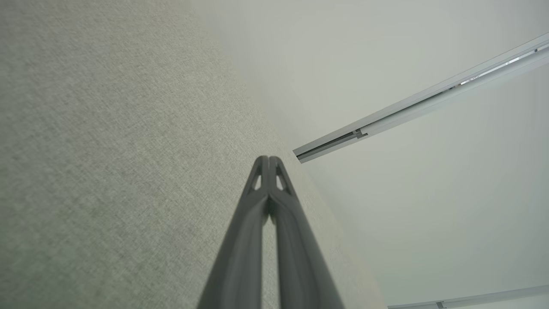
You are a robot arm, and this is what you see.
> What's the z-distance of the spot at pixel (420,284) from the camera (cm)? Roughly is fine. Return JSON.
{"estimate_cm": 103}
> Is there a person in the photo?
No, there is no person in the photo.
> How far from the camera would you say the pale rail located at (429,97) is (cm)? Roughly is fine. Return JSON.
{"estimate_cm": 63}
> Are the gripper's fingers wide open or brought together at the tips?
The gripper's fingers are brought together at the tips.
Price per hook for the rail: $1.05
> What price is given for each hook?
The price given for each hook is $1.05.
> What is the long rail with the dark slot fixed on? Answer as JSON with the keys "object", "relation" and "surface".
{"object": "long rail with a dark slot", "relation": "on", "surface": "smooth white surface"}
